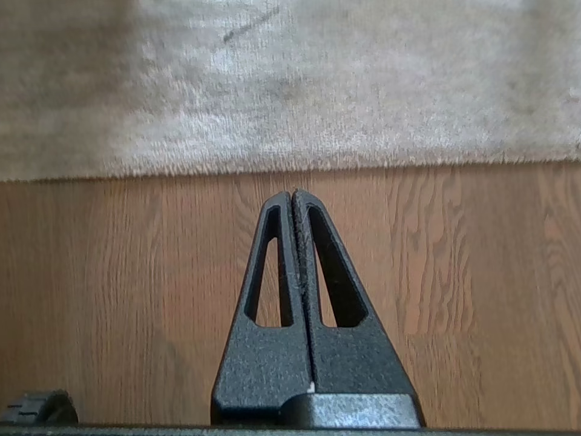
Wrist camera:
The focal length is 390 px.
The distance between the lens and the spot at pixel (405,83) is 67.3 centimeters.
The distance between the lens and the spot at pixel (398,20) is 69.0 centimeters.
The camera depth at the spot at pixel (416,158) is 65.5 centimeters.
The distance between the camera and the spot at pixel (228,246) comes out to 62.4 centimeters.
Along the camera's viewing axis, the spot at pixel (181,51) is 65.8 centimeters out.
Seen from the camera, the spot at pixel (471,329) lies at a depth of 62.2 centimeters.
